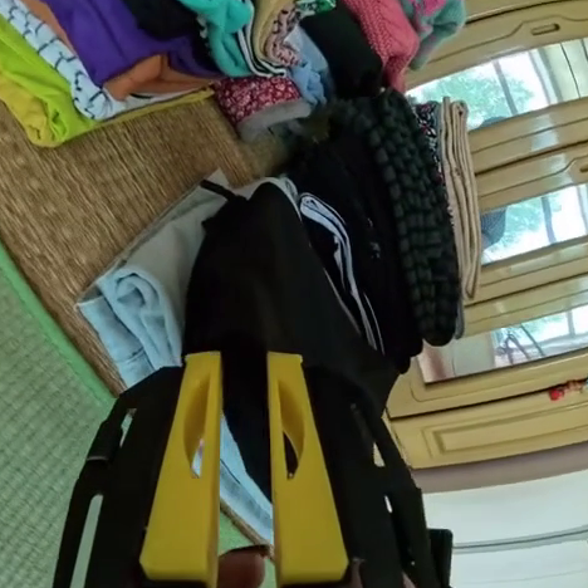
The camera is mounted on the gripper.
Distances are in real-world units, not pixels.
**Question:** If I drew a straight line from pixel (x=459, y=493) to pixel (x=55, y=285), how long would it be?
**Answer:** Roughly 1.862 m.

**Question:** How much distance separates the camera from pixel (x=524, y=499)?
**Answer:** Close to 1.351 m.

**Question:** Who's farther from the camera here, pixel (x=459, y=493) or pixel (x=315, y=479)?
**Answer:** Pixel (x=459, y=493).

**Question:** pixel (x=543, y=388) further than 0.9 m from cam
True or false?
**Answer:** True

